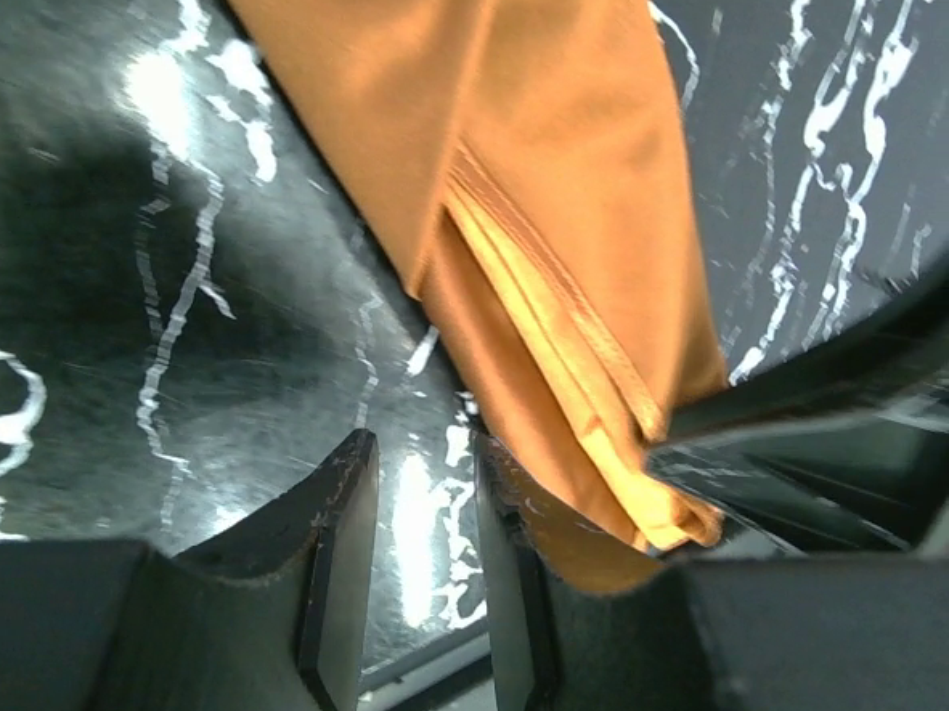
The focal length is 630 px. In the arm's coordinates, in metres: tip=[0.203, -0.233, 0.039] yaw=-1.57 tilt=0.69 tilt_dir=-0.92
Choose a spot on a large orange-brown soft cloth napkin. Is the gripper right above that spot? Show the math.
Large orange-brown soft cloth napkin: pixel (493, 117)
Spot straight below the gripper: (368, 392)
Offset right in the image: about 0.030 m
Offset up in the image: about 0.070 m
Image right, in the arm's axes = (cos(yaw), sin(yaw)) = (cos(-1.57), sin(-1.57)) = (0.001, -1.000)
Image up, in the arm's axes = (-sin(yaw), cos(yaw)) = (1.000, 0.001)
Move = offset right * image right + offset up * image up = 0.030 * (0.001, -1.000) + 0.070 * (1.000, 0.001) = (0.070, -0.030) m
Goal = tip + move = (0.203, -0.233) + (0.070, -0.030) = (0.273, -0.263) m
Length of the move = sqrt(0.070^2 + (-0.030)^2) = 0.076 m
Lined up (within 0.02 m)? 0.076 >= 0.02, so no
